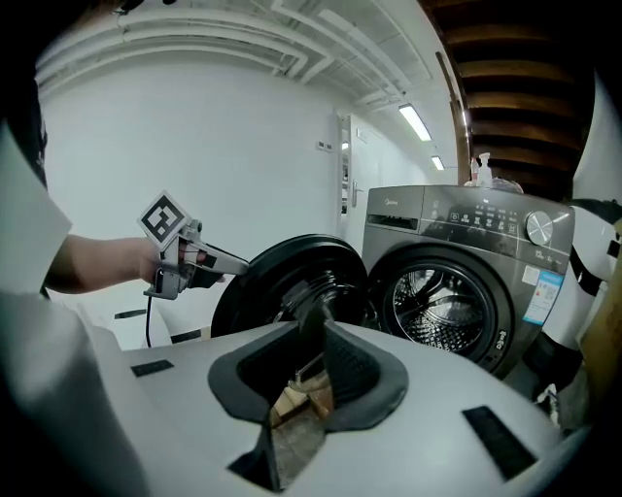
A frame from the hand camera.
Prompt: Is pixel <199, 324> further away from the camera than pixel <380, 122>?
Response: No

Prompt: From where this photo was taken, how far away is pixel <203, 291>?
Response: 106 cm

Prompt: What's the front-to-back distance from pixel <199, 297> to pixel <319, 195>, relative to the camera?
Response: 51 cm

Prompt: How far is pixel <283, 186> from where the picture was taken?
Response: 132 cm

